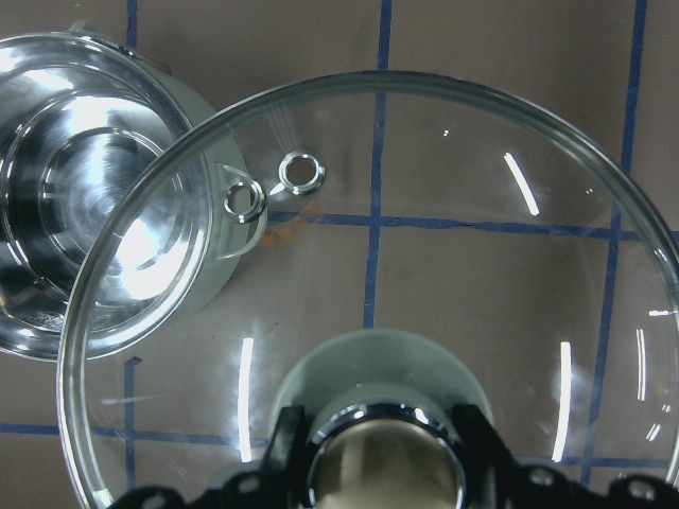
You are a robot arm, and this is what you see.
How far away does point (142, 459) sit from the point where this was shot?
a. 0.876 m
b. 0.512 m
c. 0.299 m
b
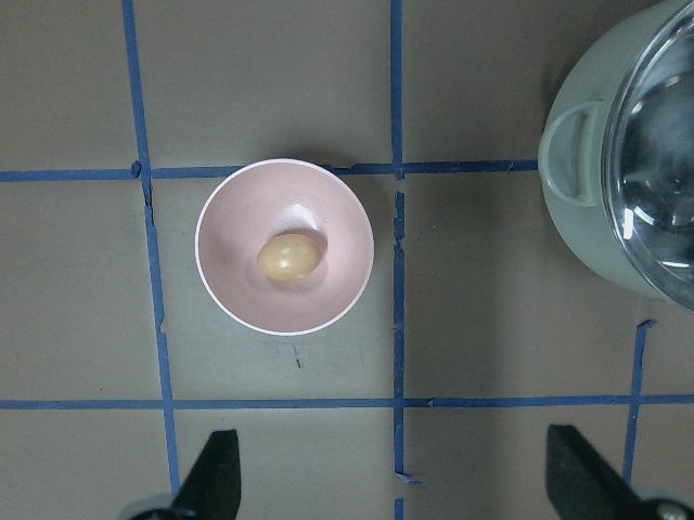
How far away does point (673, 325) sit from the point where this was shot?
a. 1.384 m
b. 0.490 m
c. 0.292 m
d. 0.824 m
b
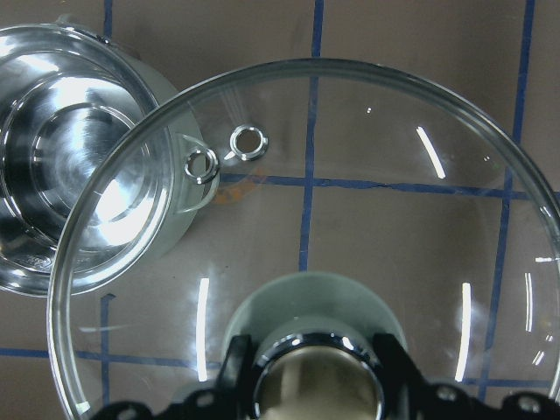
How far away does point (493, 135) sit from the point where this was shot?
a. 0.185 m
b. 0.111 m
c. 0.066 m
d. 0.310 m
a
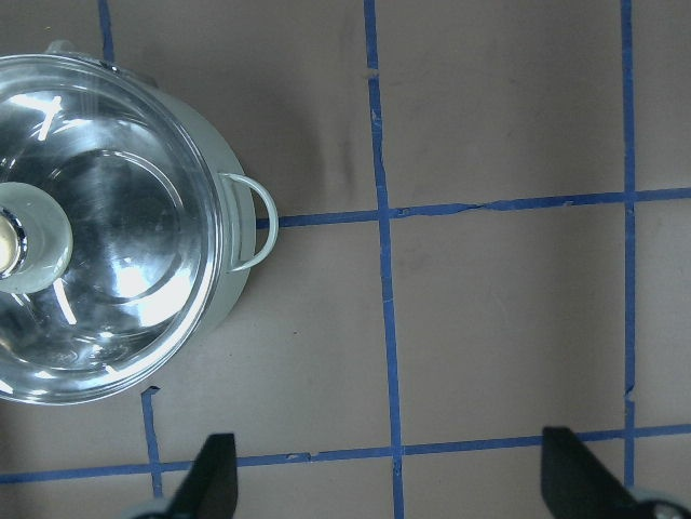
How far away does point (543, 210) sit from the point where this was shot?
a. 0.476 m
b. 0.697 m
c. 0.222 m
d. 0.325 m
a
